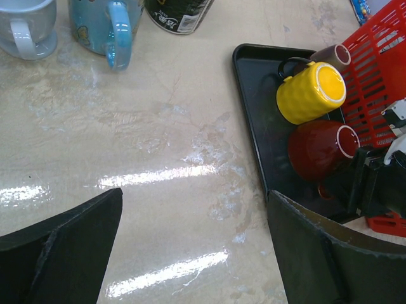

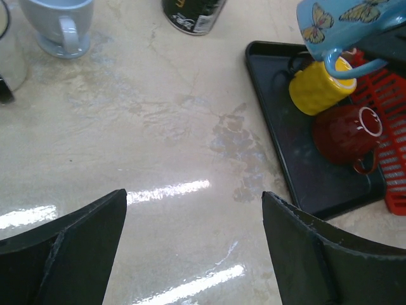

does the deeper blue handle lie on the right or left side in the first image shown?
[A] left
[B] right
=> A
